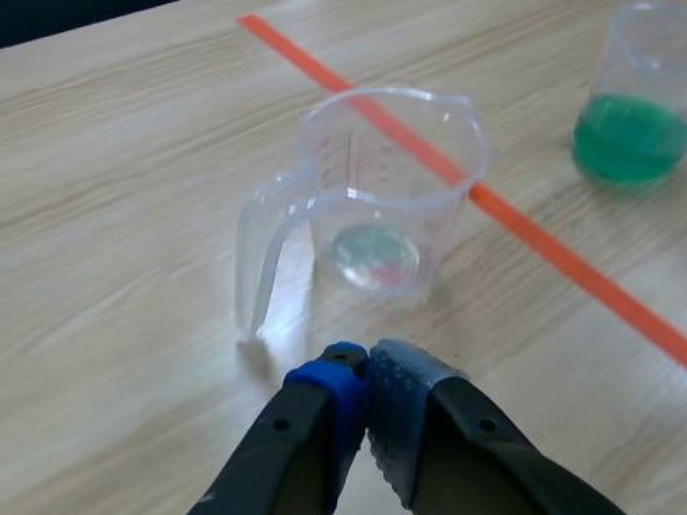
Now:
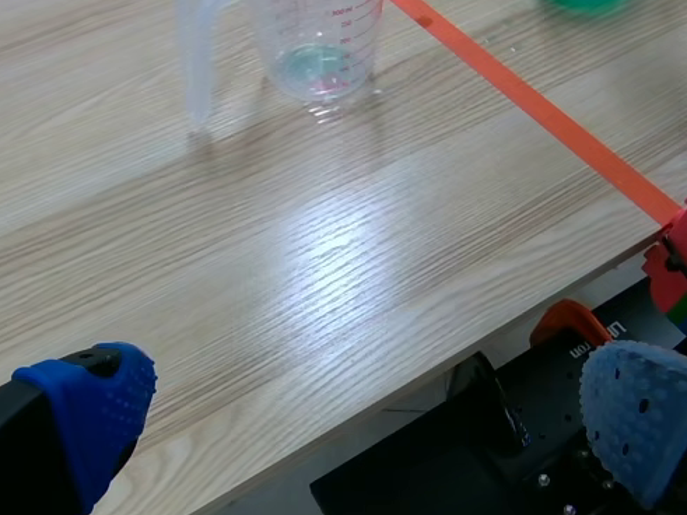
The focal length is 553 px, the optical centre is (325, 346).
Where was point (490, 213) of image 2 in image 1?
[601, 440]
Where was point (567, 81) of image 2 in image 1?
[637, 269]
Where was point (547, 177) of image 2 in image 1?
[649, 389]
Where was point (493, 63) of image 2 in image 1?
[556, 247]
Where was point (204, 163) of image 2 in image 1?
[262, 384]
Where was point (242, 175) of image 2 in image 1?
hidden
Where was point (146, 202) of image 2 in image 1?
[197, 441]
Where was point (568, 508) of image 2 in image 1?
out of view
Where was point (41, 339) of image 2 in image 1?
out of view
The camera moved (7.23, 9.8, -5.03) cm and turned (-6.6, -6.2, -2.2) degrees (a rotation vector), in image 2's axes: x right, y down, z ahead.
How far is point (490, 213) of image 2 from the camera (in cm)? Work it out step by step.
Match in image 1: (601, 440)
Lens distortion: small
Without the rotation = (601, 440) rotated by (6.6, 6.2, 2.2) degrees = (673, 391)
Shift in x = 673 - 490 = 183 px
Pixels from centre = 673 - 325 = 348 px
Depth = (focal length * move right - pixels from centre * move ahead) / shift = (553 * 7.23 - 348 * (-5.03)) / 183 = (3998.19 - (-1750.44)) / 183 = 5748.63 / 183 = 31.4 cm
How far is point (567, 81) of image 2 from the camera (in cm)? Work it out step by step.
Match in image 1: (637, 269)
Lens distortion: small
Without the rotation = (637, 269) rotated by (6.6, 6.2, 2.2) degrees = (734, 209)
Shift in x = 734 - 567 = 167 px
Pixels from centre = 734 - 325 = 409 px
Depth = (focal length * move right - pixels from centre * move ahead) / shift = (553 * 7.23 - 409 * (-5.03)) / 167 = (3998.19 - (-2057.27)) / 167 = 6055.46 / 167 = 36.3 cm
